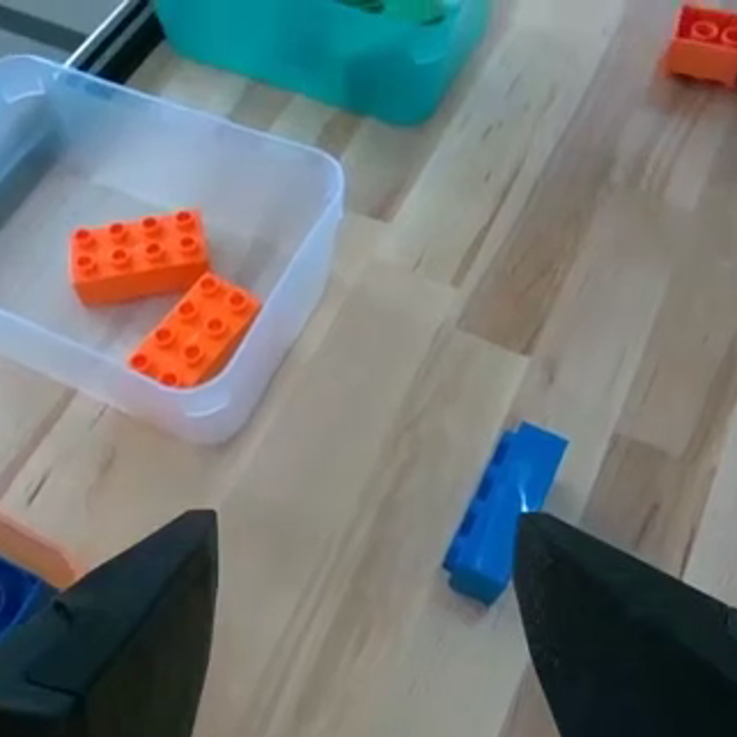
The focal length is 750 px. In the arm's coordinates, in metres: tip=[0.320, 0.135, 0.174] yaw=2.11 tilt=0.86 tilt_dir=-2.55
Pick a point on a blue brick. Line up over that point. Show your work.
Blue brick: at (517, 481)
Going straight down, the gripper lands at: (370, 719)
Error right in the image ~ 0.058 m
Error up in the image ~ 0.079 m
Image right, in the arm's axes = (cos(yaw), sin(yaw)) = (cos(2.11), sin(2.11)) = (-0.513, 0.858)
Image up, in the arm's axes = (-sin(yaw), cos(yaw)) = (-0.858, -0.513)
Move = error right * image right + error up * image up = 0.058 * (-0.513, 0.858) + 0.079 * (-0.858, -0.513) = (-0.098, 0.009) m
Goal = tip + move = (0.320, 0.135) + (-0.098, 0.009) = (0.222, 0.144) m
Length of the move = sqrt((-0.098)**2 + 0.009**2) = 0.098 m
Lined up to begin with (within 0.02 m)? 0.098 >= 0.02, so no
